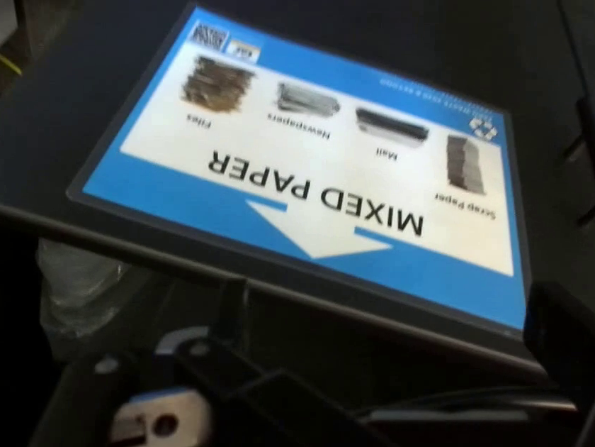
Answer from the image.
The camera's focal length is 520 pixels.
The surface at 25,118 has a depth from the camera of 31.5 cm.
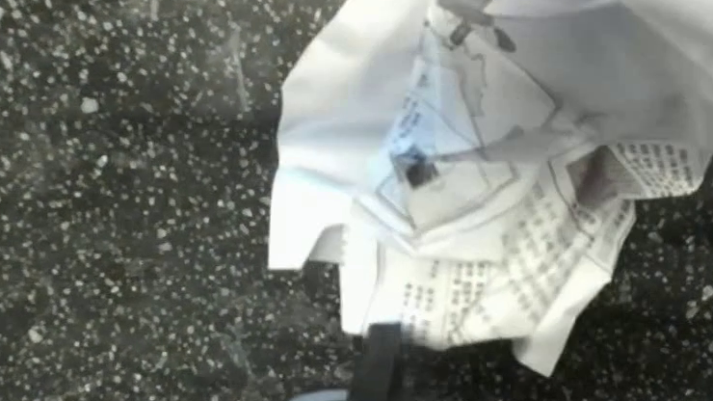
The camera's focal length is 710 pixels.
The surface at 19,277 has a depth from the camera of 24.3 cm.
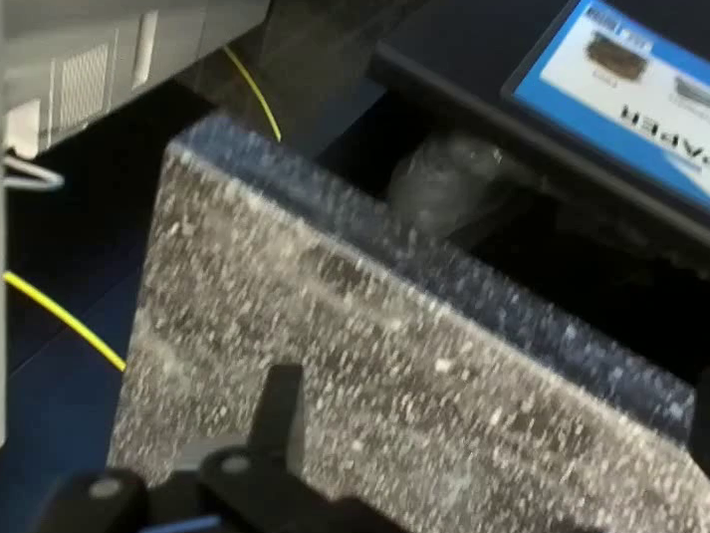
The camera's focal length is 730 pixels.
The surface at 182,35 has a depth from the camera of 94.7 cm.
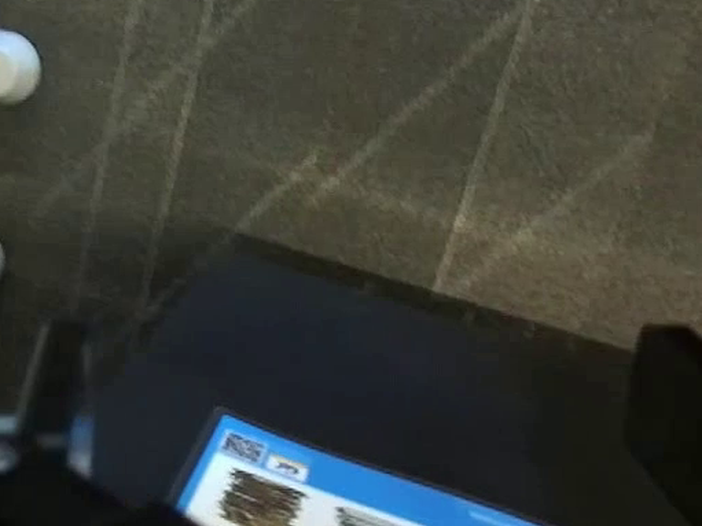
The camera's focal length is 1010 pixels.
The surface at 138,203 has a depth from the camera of 111.4 cm.
